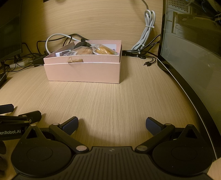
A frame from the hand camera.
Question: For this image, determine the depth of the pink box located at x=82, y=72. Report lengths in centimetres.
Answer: Looks like 22.8 cm.

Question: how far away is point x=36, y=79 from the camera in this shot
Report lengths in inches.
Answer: About 10.5 in from the camera.

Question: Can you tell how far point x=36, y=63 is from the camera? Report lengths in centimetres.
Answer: I'd say 34.7 cm.

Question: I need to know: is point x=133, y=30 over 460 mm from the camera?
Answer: No.

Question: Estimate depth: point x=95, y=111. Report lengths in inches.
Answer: Approximately 6.9 in.

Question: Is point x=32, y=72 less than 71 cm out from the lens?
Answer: Yes.

